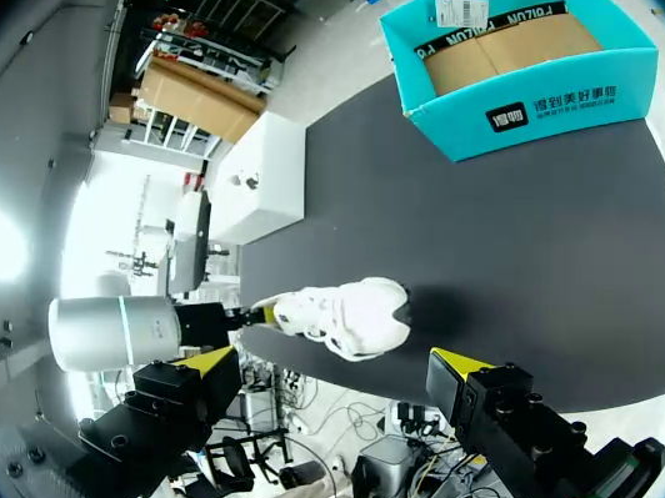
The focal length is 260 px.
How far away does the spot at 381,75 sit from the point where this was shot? Looks like 64.0 inches.
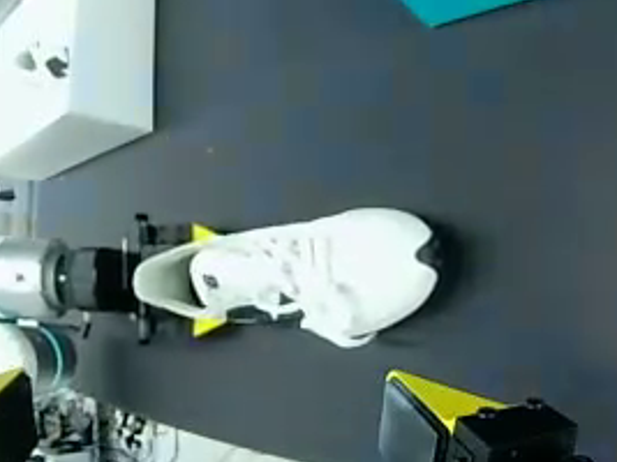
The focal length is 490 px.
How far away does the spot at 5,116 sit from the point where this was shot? Looks like 30.6 inches.
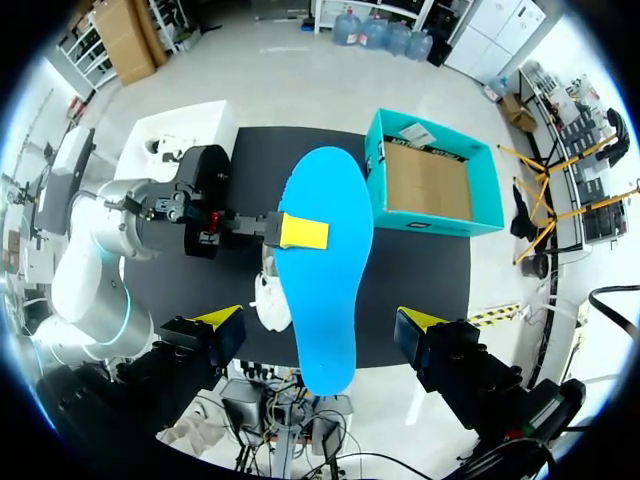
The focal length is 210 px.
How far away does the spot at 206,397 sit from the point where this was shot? Looks like 42.2 inches.
